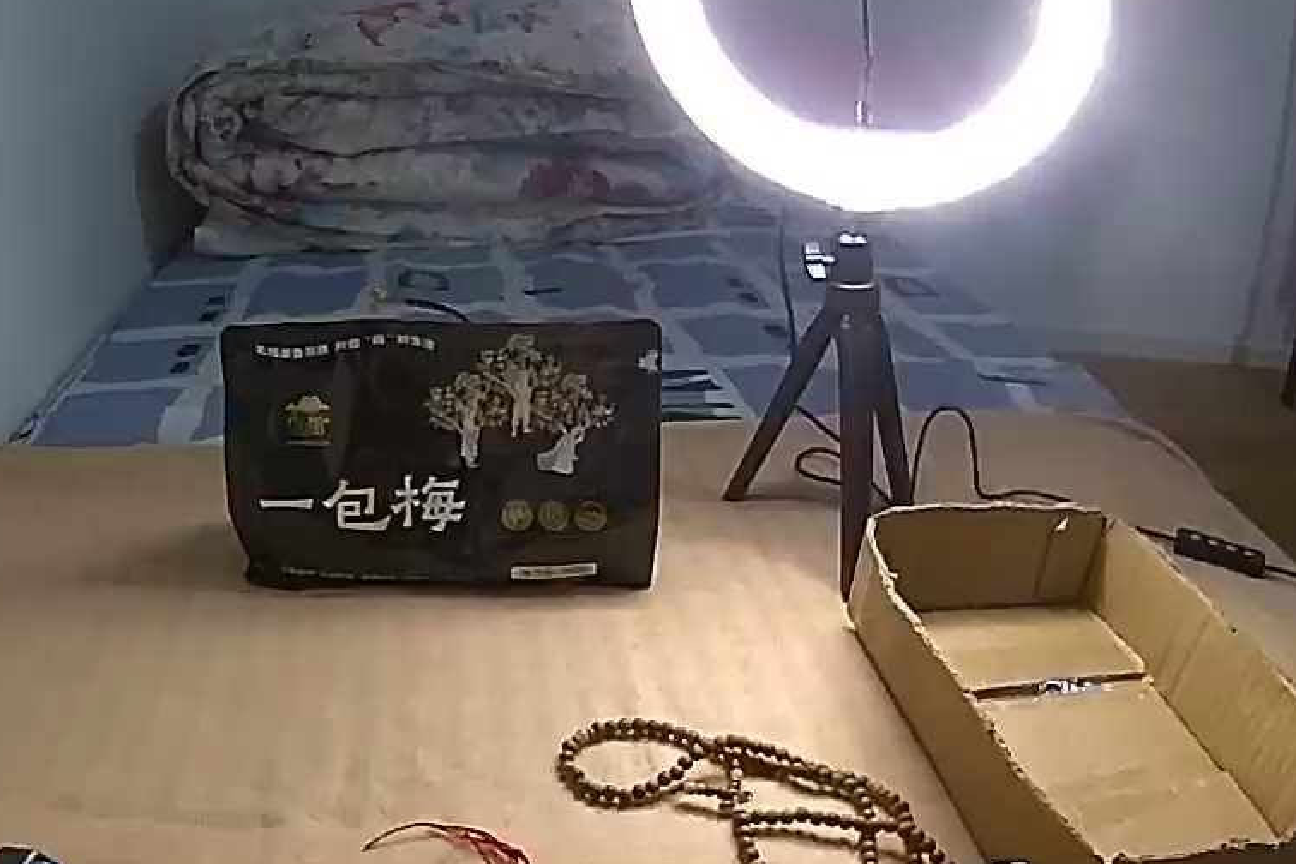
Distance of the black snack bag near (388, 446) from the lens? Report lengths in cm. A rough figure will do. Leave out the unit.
57
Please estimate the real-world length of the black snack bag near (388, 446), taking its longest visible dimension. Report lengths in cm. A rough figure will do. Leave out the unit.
24
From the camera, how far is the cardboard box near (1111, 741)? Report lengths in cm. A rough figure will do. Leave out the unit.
46
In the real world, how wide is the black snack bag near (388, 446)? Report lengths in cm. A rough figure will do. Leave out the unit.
14
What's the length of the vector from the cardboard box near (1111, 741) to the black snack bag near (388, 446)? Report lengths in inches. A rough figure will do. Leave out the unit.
16
